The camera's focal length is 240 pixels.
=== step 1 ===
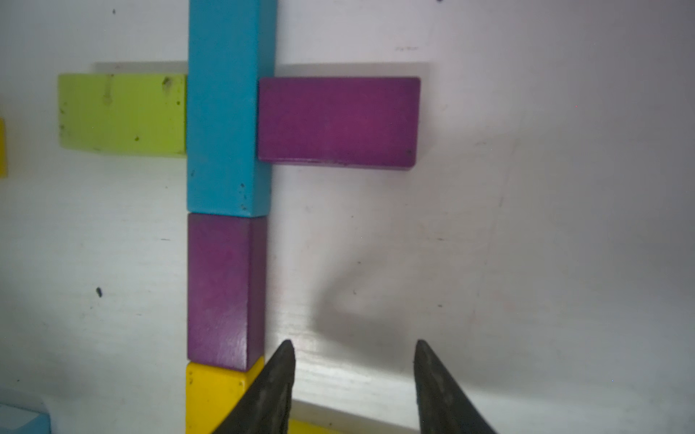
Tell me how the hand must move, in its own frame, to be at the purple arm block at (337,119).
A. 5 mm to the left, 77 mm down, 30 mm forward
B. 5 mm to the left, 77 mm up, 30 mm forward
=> B
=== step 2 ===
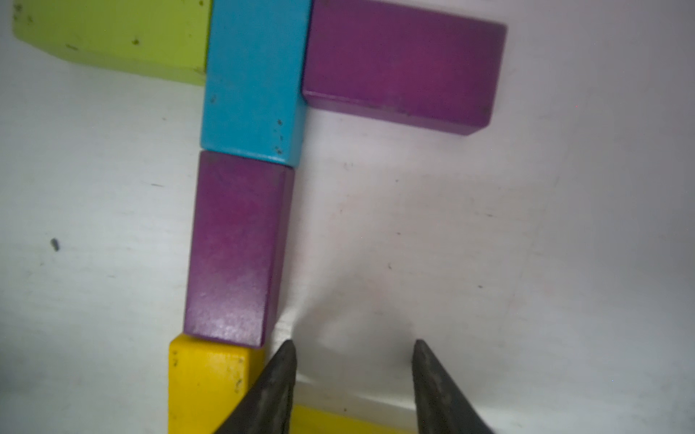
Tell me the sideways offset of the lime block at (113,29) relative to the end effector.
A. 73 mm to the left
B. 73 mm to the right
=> A
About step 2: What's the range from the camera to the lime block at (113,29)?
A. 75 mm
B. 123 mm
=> A
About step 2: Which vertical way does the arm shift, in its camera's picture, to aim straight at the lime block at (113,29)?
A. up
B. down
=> A
